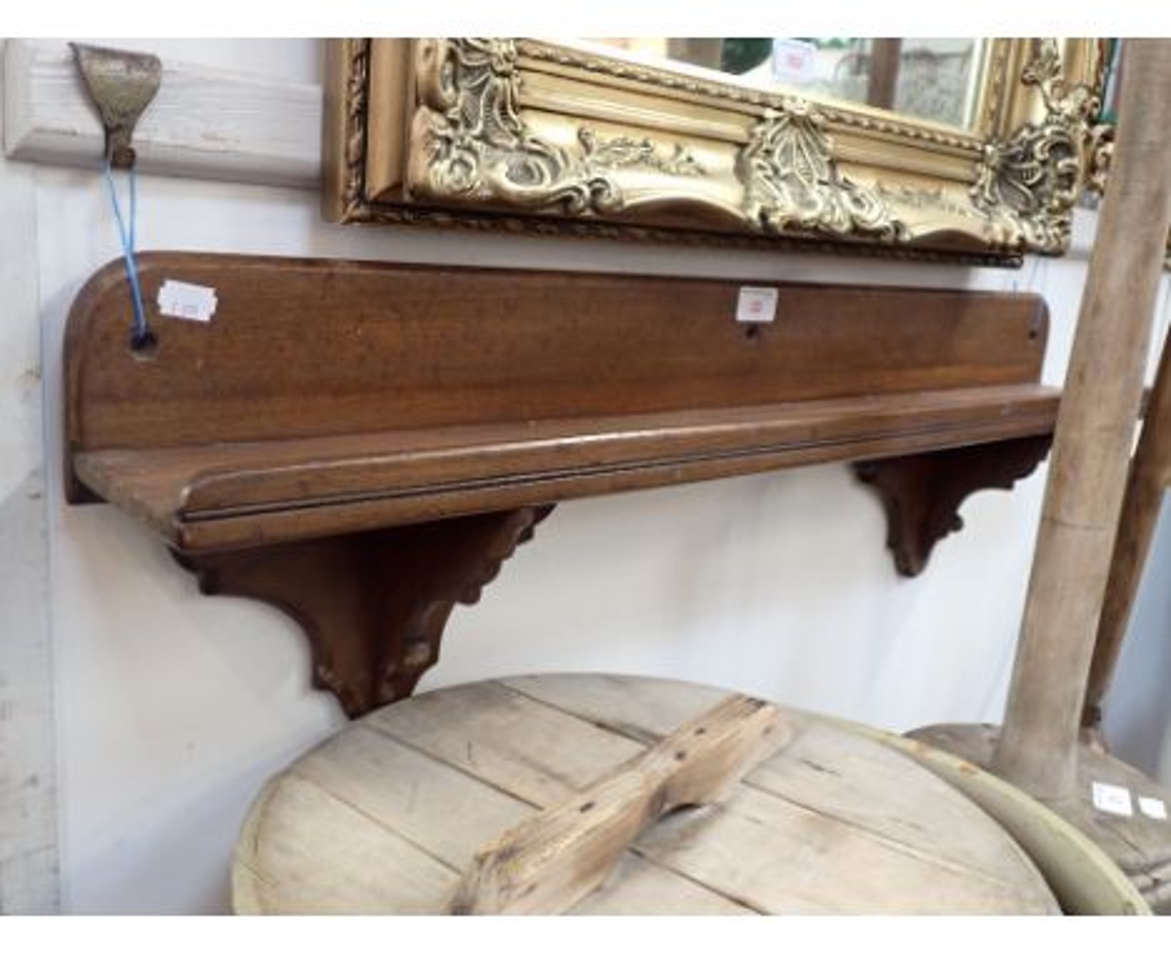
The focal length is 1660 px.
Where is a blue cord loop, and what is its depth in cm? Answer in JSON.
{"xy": [128, 256], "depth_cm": 123.8}
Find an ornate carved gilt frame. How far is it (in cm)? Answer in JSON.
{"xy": [701, 151], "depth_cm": 149.3}
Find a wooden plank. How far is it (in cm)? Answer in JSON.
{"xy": [509, 389], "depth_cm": 144.2}
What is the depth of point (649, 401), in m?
1.550
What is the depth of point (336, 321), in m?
1.336
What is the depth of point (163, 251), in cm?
126.5
